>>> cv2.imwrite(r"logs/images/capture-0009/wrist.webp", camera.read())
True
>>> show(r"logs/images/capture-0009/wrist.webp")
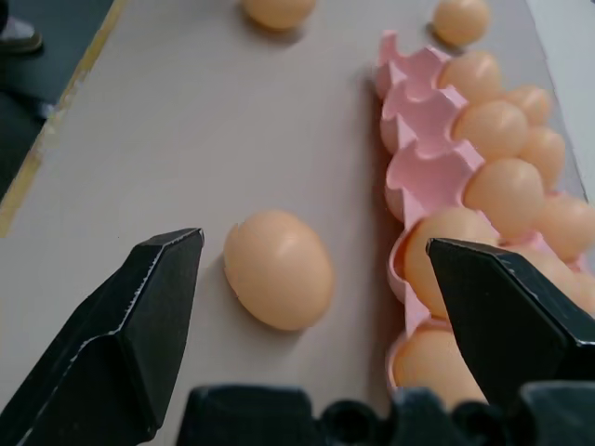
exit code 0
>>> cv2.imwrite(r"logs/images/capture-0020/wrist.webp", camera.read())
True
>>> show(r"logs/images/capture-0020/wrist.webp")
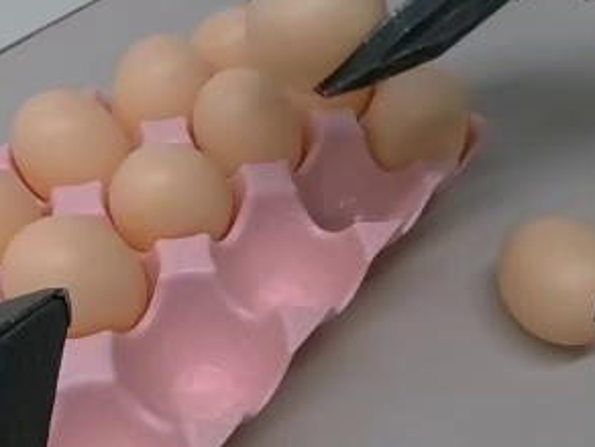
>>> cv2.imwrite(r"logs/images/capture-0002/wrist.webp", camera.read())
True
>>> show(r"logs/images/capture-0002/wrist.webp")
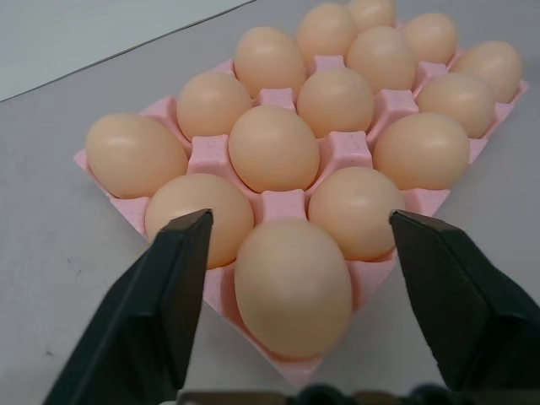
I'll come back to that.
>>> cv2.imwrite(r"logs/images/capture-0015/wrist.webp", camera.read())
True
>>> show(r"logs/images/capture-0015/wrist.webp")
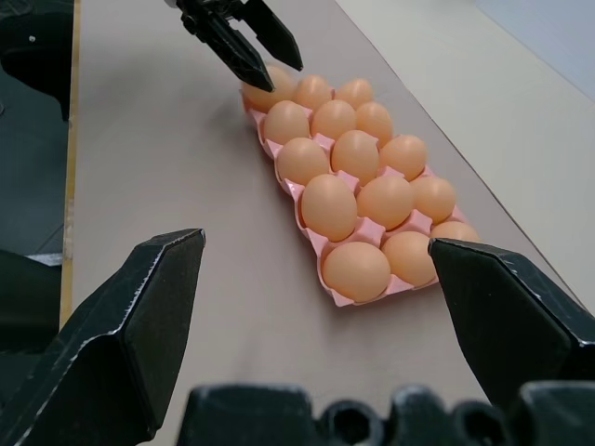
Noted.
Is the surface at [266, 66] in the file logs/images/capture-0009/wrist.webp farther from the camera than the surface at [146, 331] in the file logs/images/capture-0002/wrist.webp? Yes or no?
yes
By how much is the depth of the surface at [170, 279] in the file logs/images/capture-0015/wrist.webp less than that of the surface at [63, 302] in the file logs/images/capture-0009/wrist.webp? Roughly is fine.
5 centimeters
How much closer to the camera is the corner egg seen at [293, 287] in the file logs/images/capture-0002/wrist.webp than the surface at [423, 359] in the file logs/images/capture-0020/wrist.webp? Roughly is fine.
16 centimeters
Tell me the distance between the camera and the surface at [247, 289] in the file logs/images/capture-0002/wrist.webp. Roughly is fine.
about 10 centimeters
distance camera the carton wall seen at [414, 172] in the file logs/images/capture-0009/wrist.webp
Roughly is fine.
about 20 centimeters
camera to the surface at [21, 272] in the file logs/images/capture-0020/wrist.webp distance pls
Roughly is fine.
about 22 centimeters
